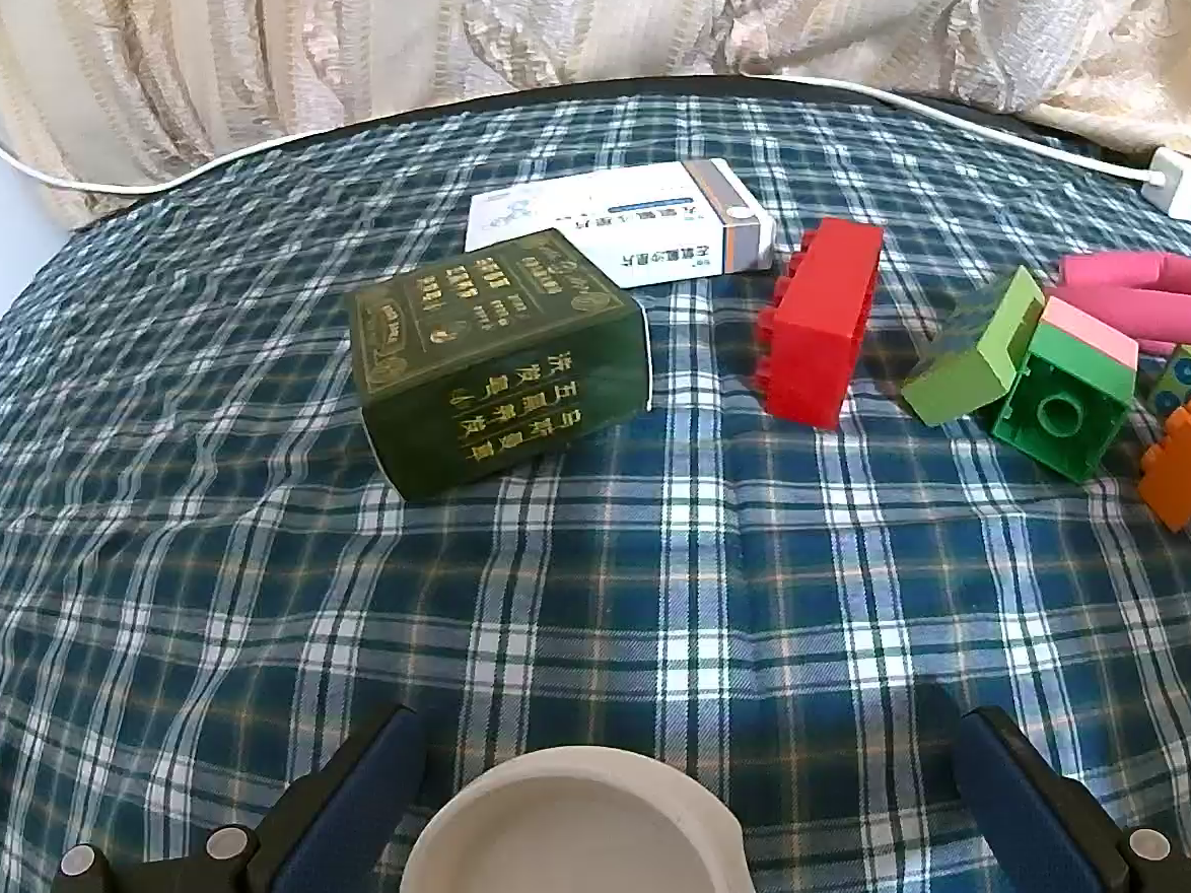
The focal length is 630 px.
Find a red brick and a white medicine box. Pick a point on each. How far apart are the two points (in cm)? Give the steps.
Red brick: pixel (823, 336), depth ≈ 13.8 cm
White medicine box: pixel (625, 224), depth ≈ 18.5 cm
Difference across the image ≈ 7.4 cm
Depth difference = 18.5 − 13.8 = 4.7 cm
Straight-line distance = √(difference across the image² + depth difference²) = √(7.4² + 4.7²) = 8.8 cm
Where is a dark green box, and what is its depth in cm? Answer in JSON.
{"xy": [493, 361], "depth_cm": 12.2}
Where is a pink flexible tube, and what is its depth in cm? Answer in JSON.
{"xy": [1158, 295], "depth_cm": 14.1}
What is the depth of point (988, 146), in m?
0.32
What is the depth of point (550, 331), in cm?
12.6
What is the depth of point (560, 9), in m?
0.31
